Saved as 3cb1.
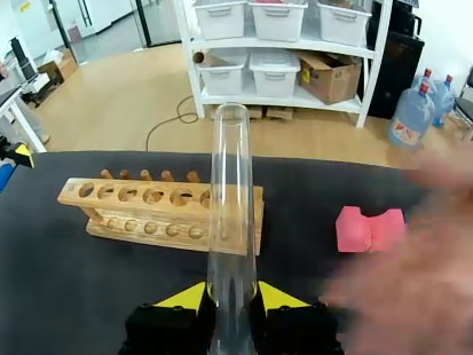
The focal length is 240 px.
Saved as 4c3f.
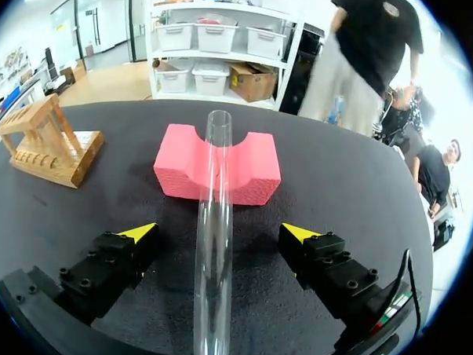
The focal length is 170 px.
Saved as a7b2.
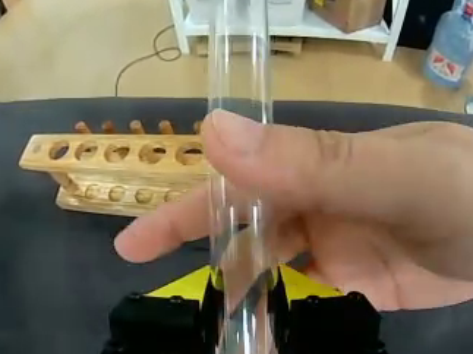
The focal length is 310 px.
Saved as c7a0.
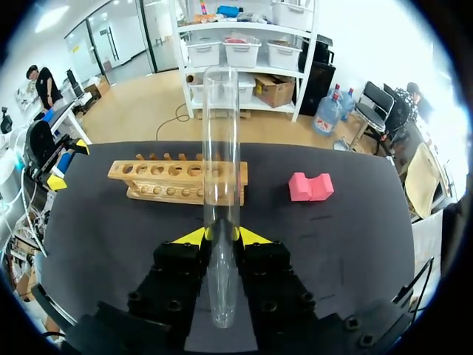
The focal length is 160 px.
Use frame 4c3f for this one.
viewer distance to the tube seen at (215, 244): 8 cm
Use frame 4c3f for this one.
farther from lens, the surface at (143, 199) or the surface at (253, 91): the surface at (253, 91)
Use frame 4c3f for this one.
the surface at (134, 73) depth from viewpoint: 190 cm
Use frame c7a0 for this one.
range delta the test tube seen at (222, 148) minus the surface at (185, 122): -153 cm
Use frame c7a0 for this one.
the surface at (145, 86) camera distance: 231 cm
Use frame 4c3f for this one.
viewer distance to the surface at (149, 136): 15 cm
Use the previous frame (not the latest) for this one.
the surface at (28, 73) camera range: 177 cm
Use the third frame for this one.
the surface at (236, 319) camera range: 10 cm
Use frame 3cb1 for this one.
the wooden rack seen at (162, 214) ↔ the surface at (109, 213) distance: 14 cm
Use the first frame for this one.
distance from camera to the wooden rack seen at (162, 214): 22 cm
